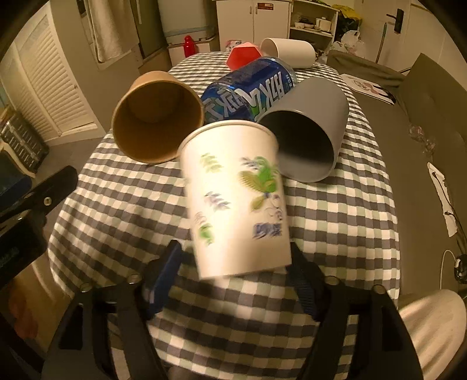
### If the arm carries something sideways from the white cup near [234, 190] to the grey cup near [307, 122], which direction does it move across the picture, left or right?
Right

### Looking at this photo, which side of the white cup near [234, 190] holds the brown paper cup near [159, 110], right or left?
Left

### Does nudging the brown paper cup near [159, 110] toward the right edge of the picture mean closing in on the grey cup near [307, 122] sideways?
Yes

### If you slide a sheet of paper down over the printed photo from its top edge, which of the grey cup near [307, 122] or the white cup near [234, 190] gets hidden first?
The grey cup

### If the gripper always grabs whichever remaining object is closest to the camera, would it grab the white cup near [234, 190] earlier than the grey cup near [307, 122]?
Yes

